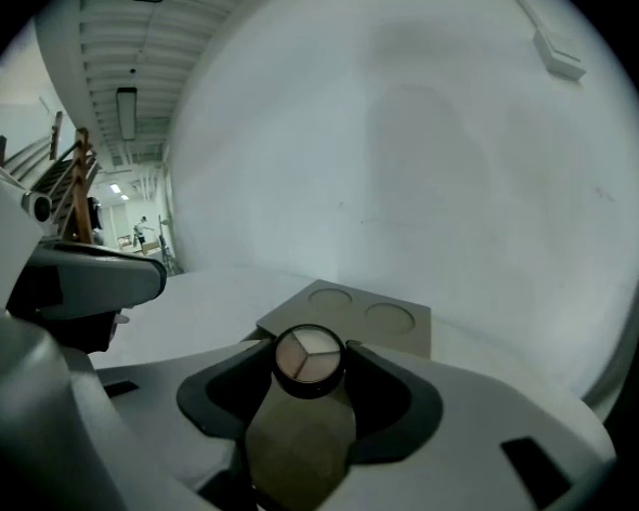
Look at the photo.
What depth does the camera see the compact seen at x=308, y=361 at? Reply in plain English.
Along the camera's viewing axis, the compact seen at x=308, y=361 is 94 millimeters out.

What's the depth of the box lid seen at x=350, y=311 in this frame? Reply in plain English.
The camera depth at the box lid seen at x=350, y=311 is 267 millimeters.

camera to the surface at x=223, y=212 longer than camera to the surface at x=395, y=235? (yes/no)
Yes.

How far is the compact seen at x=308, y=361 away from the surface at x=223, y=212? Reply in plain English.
The distance from the compact seen at x=308, y=361 to the surface at x=223, y=212 is 904 millimeters.

